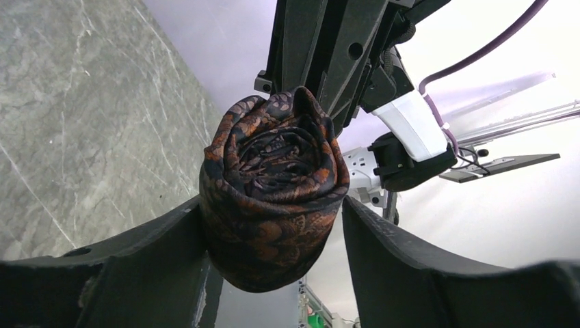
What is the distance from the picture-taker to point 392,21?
0.607ft

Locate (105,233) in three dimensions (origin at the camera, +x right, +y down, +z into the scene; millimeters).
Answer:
(-241, 89, 384)

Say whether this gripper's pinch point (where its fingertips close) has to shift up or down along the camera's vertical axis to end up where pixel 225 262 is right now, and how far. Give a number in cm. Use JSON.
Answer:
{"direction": "down", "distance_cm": 1.9}

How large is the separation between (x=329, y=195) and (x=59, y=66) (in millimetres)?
452

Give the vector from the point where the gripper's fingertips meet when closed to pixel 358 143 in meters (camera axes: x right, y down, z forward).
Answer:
(0.200, -0.080, 0.685)

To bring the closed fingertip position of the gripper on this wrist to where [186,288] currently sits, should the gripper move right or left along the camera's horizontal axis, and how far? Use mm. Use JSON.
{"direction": "left", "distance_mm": 32}

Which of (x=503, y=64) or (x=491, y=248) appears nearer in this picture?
(x=503, y=64)

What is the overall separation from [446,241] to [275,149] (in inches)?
57.45

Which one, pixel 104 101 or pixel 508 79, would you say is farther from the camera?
pixel 508 79

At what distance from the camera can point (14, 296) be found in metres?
0.045

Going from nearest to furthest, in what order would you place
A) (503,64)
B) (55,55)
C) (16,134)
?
(16,134) < (55,55) < (503,64)

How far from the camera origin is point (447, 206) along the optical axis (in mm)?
1201

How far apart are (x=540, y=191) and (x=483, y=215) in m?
0.213

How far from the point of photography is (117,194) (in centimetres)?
41.6

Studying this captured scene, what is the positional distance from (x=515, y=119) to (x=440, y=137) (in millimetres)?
550

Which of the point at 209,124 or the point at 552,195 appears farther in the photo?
the point at 552,195

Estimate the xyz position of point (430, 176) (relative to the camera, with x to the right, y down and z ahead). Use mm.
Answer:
(227, 17, 473)

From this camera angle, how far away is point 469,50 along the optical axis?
2.195 feet

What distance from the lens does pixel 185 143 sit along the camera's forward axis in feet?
1.956

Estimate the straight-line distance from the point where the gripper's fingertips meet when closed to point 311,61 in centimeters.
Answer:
7.8

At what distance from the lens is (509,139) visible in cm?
87.2

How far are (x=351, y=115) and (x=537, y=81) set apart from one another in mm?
862

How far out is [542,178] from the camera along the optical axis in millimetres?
1047

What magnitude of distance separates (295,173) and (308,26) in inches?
3.76

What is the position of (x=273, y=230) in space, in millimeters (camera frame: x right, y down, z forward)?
(-5, 21, 95)

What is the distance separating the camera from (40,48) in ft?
1.219

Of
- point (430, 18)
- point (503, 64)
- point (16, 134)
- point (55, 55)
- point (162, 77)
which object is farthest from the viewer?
point (503, 64)
